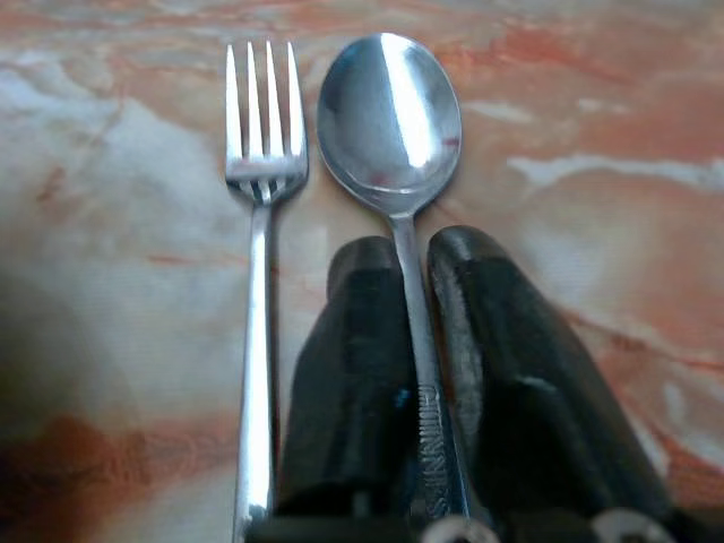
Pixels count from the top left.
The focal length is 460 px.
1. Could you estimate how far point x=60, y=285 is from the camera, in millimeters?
109 millimeters.
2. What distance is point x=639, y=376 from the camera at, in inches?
It's roughly 3.8 inches from the lens.
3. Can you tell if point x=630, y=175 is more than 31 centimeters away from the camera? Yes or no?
No
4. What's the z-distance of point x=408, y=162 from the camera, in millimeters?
Looks like 132 millimeters.
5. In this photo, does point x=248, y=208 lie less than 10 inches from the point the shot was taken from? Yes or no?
Yes
